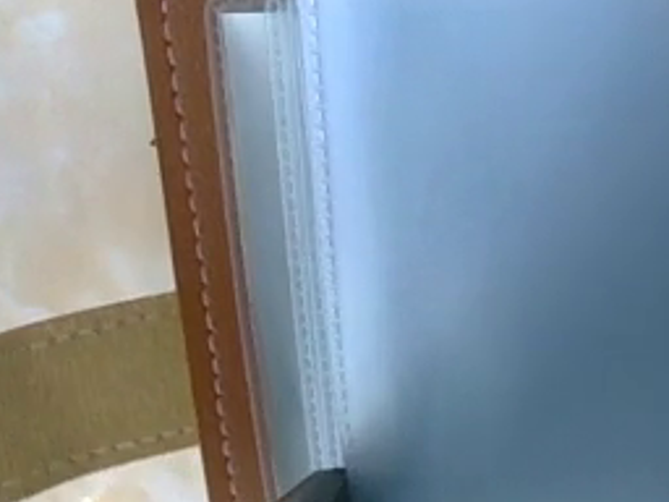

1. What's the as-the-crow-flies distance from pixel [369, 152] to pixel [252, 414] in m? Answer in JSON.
{"result_m": 0.039}
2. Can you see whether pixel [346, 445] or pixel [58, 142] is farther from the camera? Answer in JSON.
{"result": "pixel [58, 142]"}
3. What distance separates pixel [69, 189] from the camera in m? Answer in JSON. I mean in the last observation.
{"result_m": 0.230}
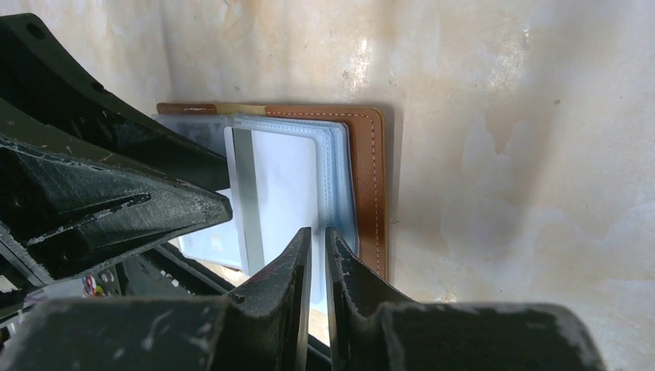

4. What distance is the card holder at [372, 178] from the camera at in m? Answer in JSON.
{"result_m": 0.131}
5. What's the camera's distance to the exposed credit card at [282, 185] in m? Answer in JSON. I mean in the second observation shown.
{"result_m": 0.154}
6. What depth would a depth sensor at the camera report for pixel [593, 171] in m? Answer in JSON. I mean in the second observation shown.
{"result_m": 0.094}
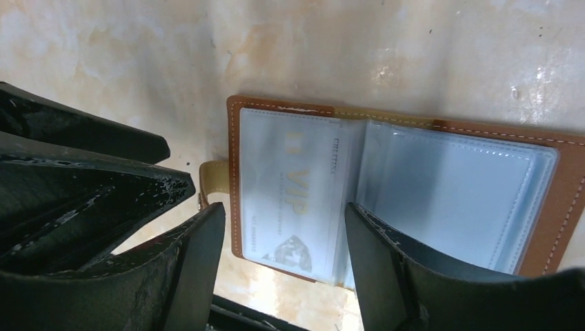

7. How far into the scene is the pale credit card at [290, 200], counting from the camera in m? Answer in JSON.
{"result_m": 0.161}
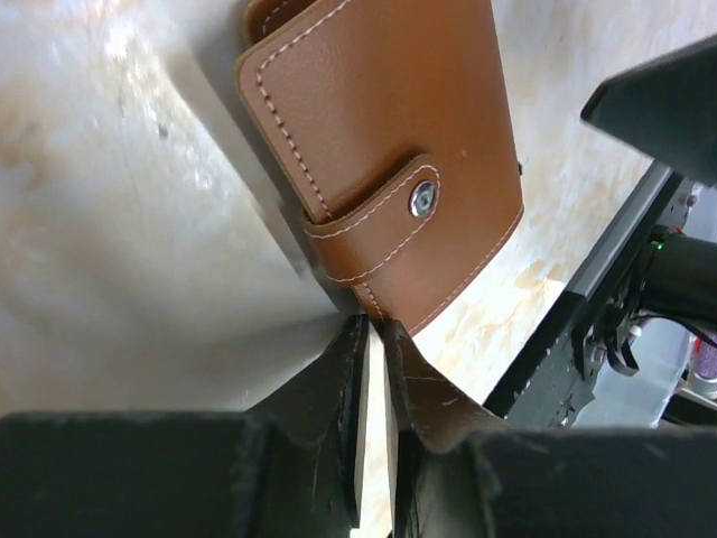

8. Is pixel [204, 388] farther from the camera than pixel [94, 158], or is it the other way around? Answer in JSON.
{"result": "pixel [204, 388]"}
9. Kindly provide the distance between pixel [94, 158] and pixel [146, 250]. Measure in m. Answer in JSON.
{"result_m": 0.020}
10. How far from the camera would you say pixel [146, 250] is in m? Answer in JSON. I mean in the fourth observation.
{"result_m": 0.098}
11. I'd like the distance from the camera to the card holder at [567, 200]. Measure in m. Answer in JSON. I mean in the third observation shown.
{"result_m": 0.117}
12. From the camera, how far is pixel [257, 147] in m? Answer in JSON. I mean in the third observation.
{"result_m": 0.158}
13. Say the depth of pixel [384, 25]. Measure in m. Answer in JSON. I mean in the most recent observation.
{"result_m": 0.102}
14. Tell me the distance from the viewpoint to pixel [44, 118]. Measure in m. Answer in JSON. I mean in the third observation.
{"result_m": 0.134}
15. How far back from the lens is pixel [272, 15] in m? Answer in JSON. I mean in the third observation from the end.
{"result_m": 0.143}
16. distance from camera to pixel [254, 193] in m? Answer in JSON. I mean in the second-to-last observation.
{"result_m": 0.167}
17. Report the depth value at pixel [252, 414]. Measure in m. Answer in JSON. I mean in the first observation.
{"result_m": 0.150}
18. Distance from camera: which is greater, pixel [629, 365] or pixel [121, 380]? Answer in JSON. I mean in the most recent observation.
{"result": "pixel [629, 365]"}
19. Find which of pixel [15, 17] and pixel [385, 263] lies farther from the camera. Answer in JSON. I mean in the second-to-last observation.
{"result": "pixel [15, 17]"}
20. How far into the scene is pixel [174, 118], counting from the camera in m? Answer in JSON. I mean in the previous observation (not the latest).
{"result_m": 0.184}
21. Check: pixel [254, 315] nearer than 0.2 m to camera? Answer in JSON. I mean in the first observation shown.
{"result": true}
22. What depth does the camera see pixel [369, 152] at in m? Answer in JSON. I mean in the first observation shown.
{"result_m": 0.135}
